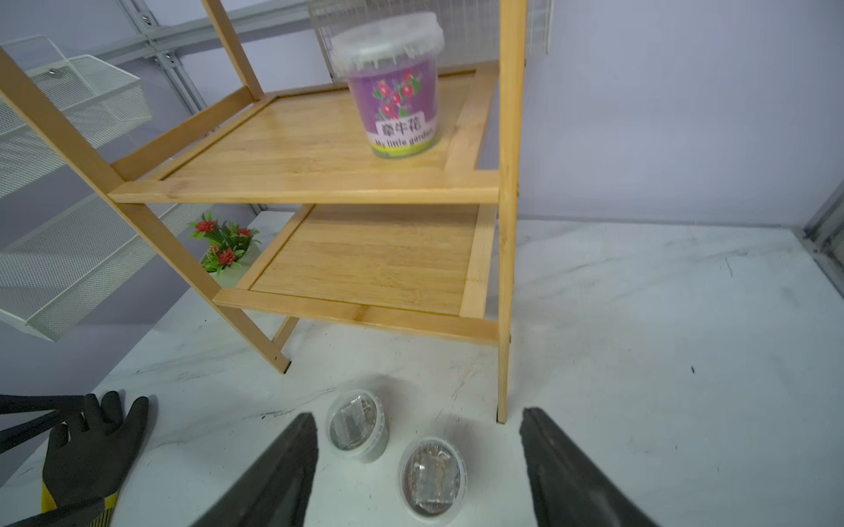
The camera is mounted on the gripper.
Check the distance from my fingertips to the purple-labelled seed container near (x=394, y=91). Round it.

I'd put it at 17 centimetres.

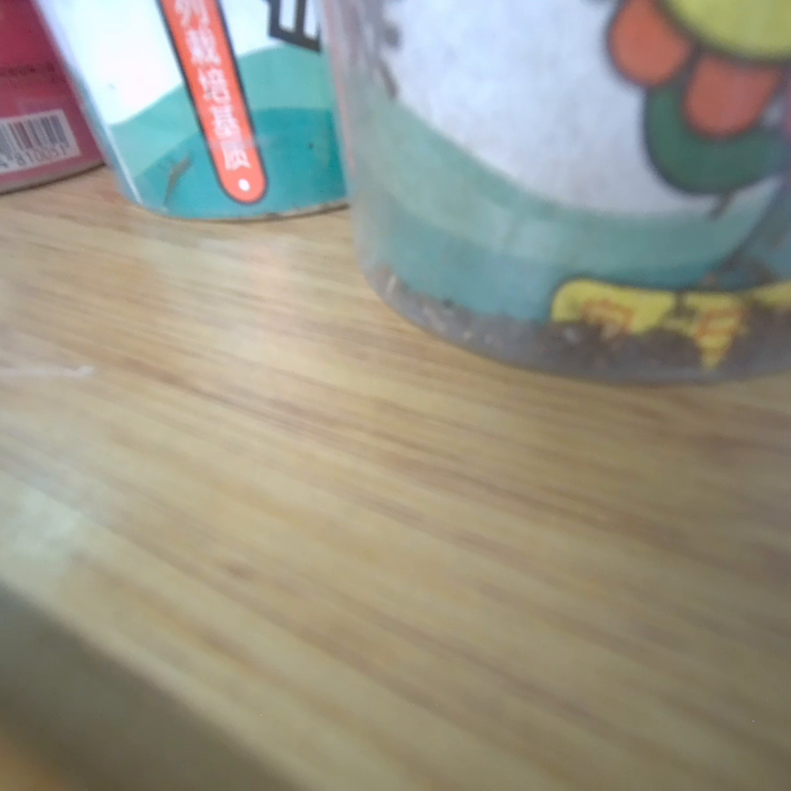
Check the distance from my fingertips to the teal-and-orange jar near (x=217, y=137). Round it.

I'd put it at 10 centimetres.

